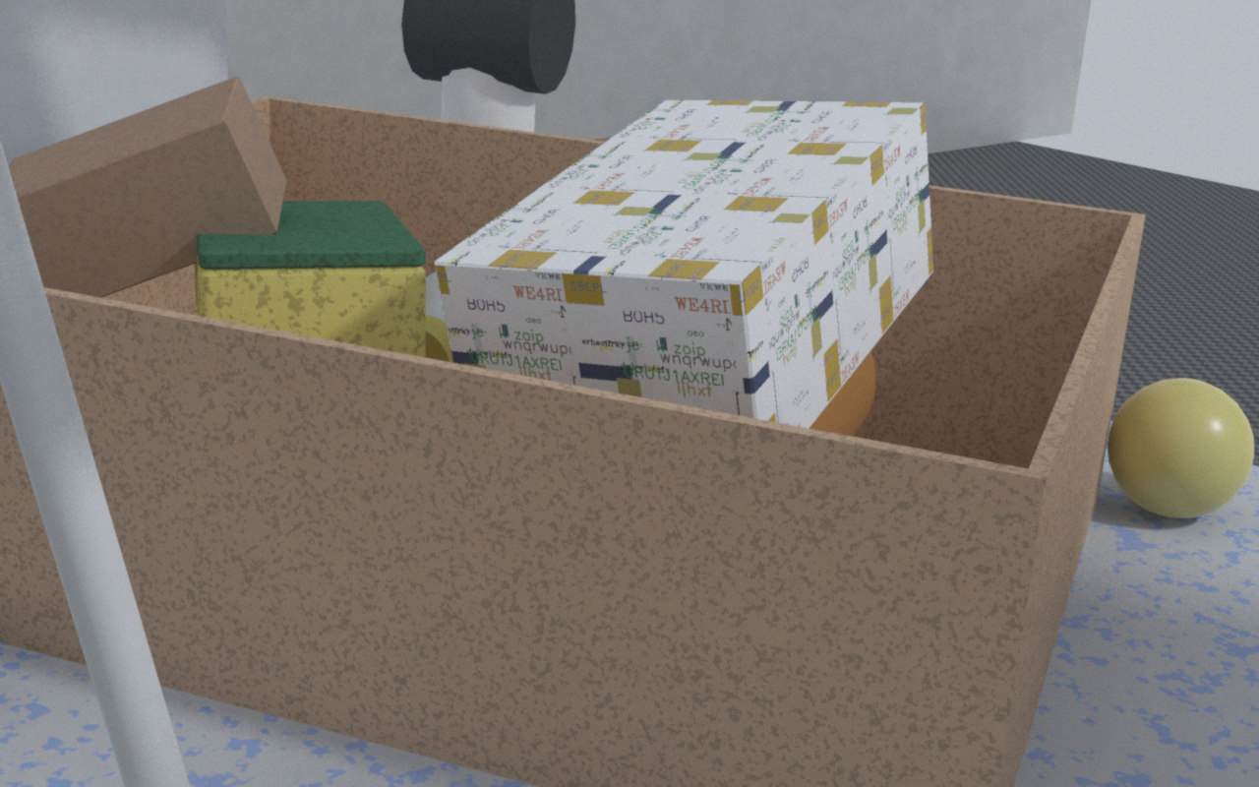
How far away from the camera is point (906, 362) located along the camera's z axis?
707 millimetres

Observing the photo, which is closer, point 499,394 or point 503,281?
point 499,394

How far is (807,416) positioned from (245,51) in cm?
336.9

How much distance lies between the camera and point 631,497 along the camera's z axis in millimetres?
433

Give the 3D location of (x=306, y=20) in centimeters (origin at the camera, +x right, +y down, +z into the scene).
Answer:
(-72.1, -83.3, 372.8)

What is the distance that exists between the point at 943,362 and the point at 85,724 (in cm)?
37.7

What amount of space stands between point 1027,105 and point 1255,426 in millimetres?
2686

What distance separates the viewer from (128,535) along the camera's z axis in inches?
19.62

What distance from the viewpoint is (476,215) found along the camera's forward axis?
0.758m

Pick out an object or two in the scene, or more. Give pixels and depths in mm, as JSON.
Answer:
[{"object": "box", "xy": [148, 191], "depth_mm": 557}]

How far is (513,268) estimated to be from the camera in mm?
475

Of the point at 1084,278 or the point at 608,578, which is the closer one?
the point at 608,578

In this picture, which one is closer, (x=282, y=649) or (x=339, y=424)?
(x=339, y=424)

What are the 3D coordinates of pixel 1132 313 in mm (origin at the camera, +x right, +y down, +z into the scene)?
(1129, -180, 3747)

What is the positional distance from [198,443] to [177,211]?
0.115 meters

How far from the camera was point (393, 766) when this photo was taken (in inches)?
18.81

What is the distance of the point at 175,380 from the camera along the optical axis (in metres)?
0.474

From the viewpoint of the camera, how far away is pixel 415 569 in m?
0.465
